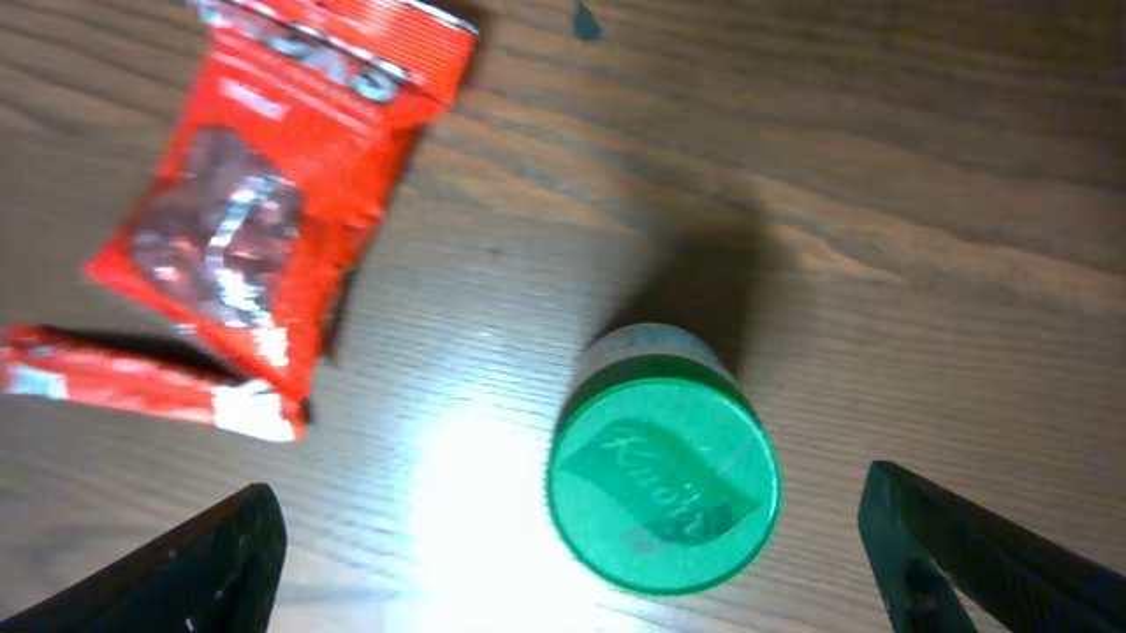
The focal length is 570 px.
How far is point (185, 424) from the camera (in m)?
0.269
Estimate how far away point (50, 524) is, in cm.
28.7
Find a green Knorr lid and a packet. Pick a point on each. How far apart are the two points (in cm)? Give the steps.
Green Knorr lid: pixel (662, 466), depth ≈ 15.6 cm
Packet: pixel (329, 72), depth ≈ 20.4 cm
Difference across the image ≈ 17.0 cm
Depth difference = 20.4 − 15.6 = 4.8 cm
Total distance = √(difference across the image² + depth difference²) = √(17.0² + 4.8²) = 17.7 cm
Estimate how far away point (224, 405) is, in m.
0.247
